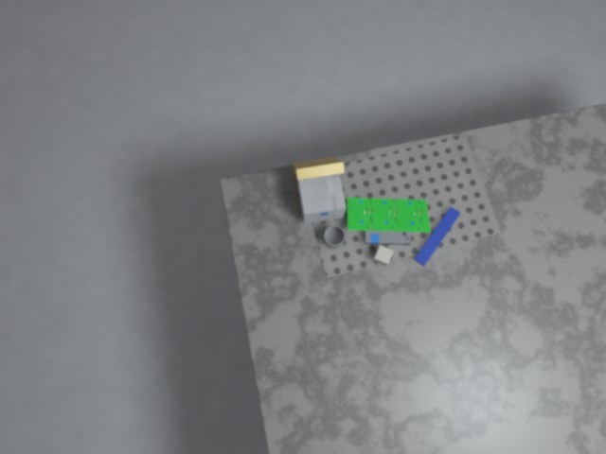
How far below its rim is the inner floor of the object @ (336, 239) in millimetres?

~34 mm

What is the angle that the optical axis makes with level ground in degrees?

~76 degrees

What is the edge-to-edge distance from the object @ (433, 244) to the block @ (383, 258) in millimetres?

~49 mm

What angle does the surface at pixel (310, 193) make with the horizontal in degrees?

~0 degrees

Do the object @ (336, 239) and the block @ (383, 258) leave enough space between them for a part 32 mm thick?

Yes

